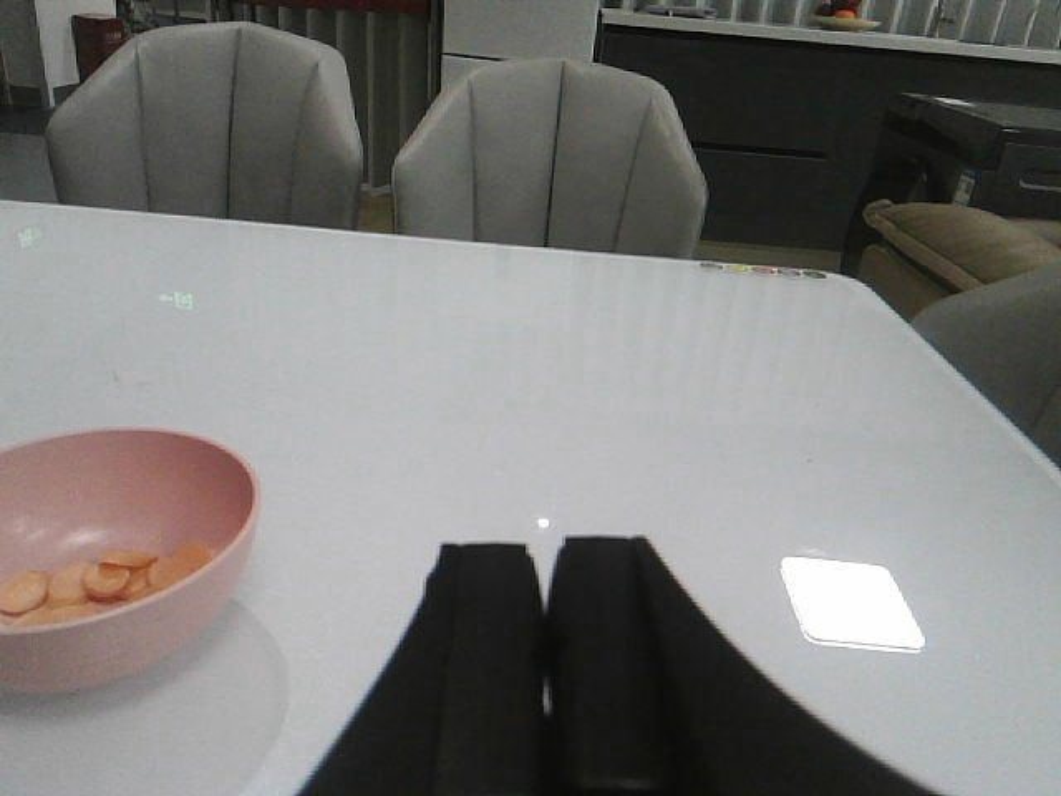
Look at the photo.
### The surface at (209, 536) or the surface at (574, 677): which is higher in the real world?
surface at (574, 677)

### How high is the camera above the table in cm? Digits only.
26.2

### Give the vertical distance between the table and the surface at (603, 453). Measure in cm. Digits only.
0.0

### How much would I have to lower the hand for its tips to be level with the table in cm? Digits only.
18.3

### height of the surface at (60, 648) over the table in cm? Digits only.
5.0

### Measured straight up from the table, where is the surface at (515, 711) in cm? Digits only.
19.9

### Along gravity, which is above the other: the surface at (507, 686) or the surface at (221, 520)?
surface at (507, 686)

